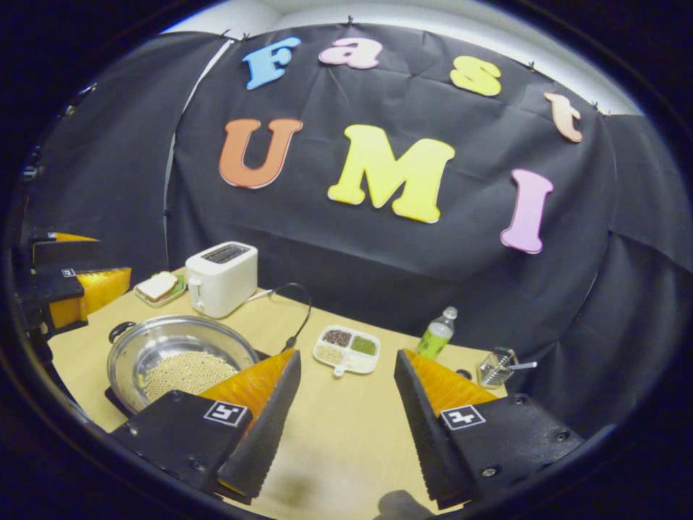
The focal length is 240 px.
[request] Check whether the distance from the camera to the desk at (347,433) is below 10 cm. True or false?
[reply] False.
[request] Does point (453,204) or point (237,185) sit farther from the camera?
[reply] Point (237,185).
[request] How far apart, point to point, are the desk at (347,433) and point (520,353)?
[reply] 79.1 cm.
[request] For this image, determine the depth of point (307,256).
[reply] 72.8 cm.
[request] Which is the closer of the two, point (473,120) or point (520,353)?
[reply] Point (473,120).
